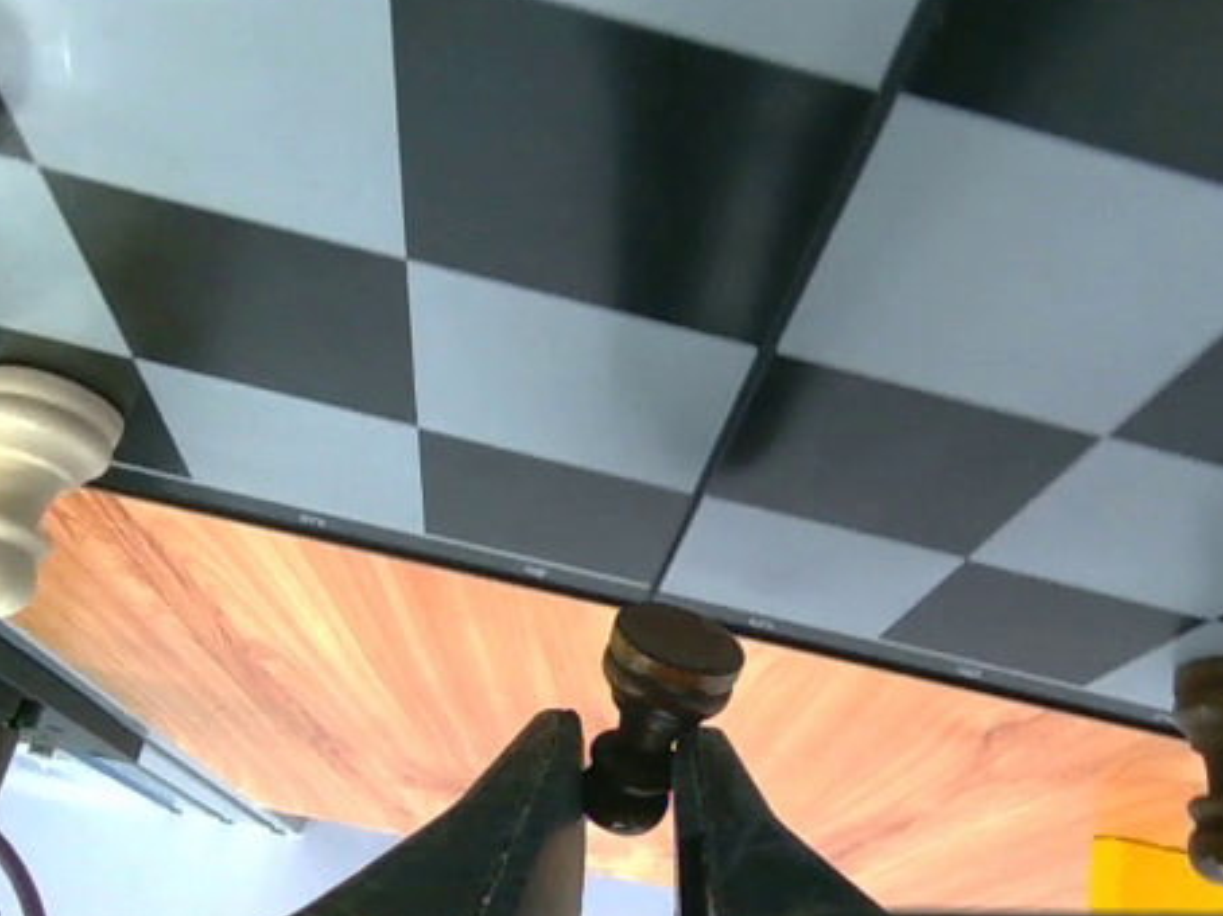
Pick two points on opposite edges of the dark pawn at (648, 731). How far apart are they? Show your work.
Real size: about 2.7 cm
Edge pixels: (616, 830), (689, 610)
Size in pixels = sqrt((689 - 616)^2 + (830 - 610)^2) = 232 px
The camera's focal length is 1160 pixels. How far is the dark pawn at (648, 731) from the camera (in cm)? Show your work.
Distance = focal length * real size / size in pixels = 1160 * 2.7 / 232 = 13.5 cm
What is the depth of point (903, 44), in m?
0.070
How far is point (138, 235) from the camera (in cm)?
10.4
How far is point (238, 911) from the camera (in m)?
0.644
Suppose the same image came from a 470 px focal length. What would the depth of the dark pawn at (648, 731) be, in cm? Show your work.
Distance = focal length * real size / size in pixels = 470 * 2.7 / 232 = 5.5 cm
